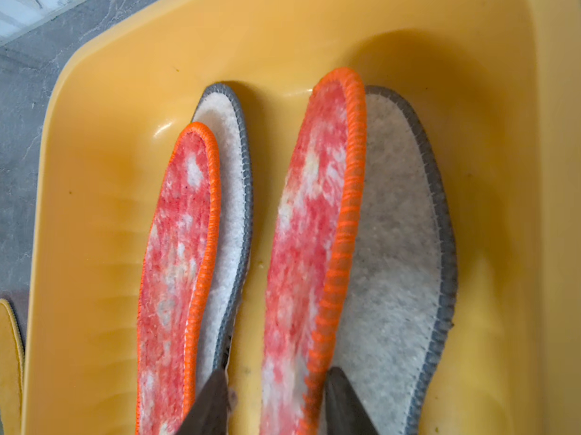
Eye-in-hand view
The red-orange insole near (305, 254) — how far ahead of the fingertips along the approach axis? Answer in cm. about 2.3 centimeters
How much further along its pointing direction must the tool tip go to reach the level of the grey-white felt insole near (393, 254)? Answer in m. about 0.046 meters
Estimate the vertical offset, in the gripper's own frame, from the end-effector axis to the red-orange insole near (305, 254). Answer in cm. 3.1 centimeters up
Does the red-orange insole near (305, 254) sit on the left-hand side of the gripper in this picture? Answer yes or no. no
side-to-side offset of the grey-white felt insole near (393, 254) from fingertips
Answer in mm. 49 millimeters right
